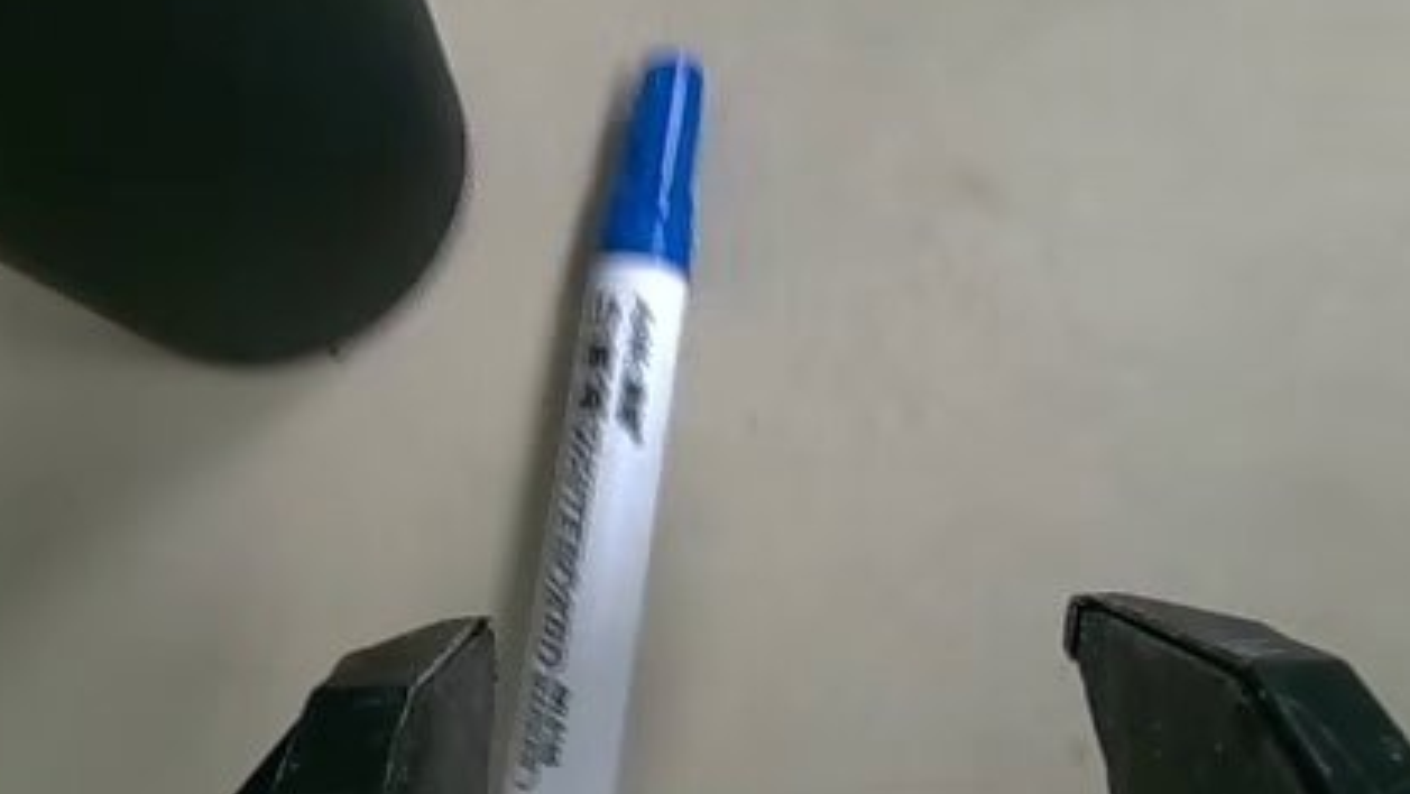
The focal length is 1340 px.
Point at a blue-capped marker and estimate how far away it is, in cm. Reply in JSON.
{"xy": [600, 516], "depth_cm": 17.1}
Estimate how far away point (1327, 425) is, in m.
0.174
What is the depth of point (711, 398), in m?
0.179
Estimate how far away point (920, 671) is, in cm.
17.3
